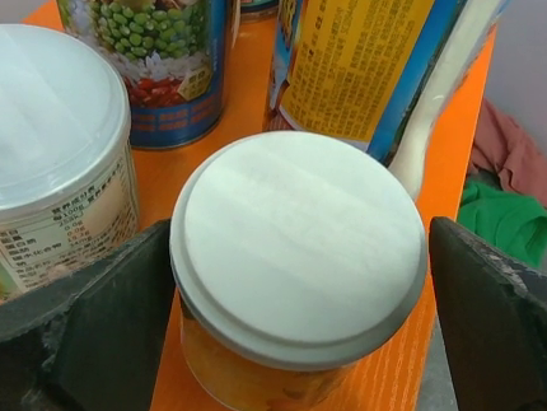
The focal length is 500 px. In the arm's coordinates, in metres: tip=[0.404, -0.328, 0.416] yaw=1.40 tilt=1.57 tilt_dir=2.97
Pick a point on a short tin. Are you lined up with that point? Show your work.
Short tin: at (297, 237)
Spot straight below the gripper: (302, 228)
Gap right in the picture ≈ -0.004 m
Gap up in the picture ≈ -0.017 m
Picture right, in the arm's axes = (cos(yaw), sin(yaw)) = (cos(1.40), sin(1.40)) = (0.170, 0.985)
Picture up, in the arm's axes = (-sin(yaw), cos(yaw)) = (-0.985, 0.170)
Move = gap right · picture right + gap up · picture up = -0.004 · (0.170, 0.985) + (-0.017) · (-0.985, 0.170) = (0.016, -0.007) m
Goal = tip + move = (0.404, -0.328) + (0.016, -0.007) = (0.420, -0.335) m
Distance to move = √(0.016² + (-0.007)²) = 0.017 m
Lined up (within 0.02 m)? 0.017 < 0.02, so yes
